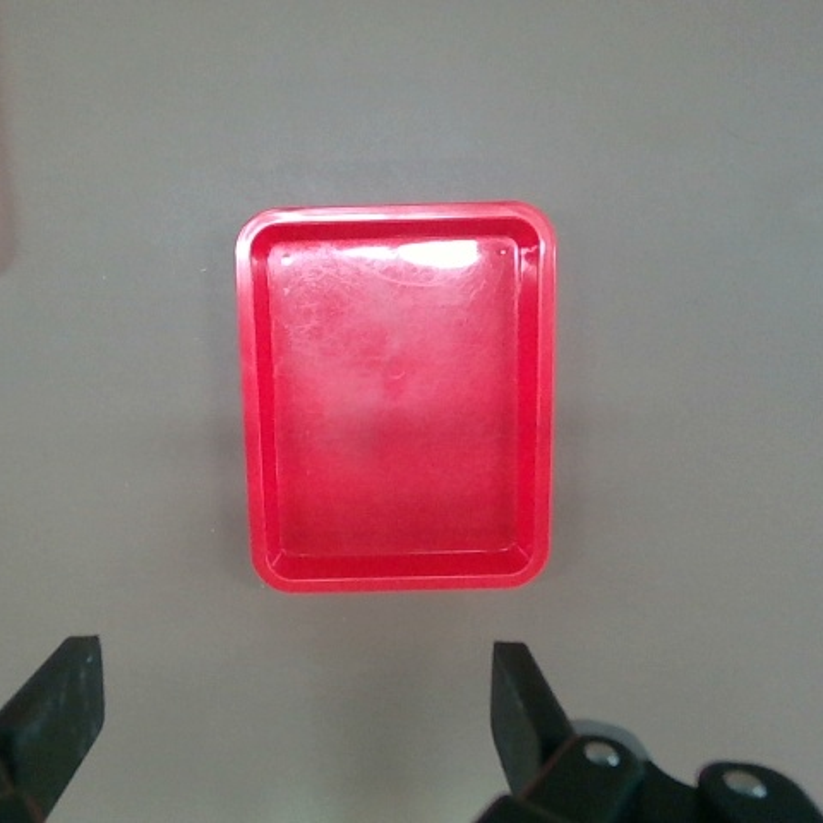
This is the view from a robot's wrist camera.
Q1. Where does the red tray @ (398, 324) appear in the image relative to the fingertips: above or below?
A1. above

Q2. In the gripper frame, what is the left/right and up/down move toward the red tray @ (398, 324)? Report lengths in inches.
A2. right 2.4in, up 3.5in

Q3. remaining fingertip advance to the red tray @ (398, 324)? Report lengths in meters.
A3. 0.431m

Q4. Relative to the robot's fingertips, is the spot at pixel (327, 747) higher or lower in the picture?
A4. lower

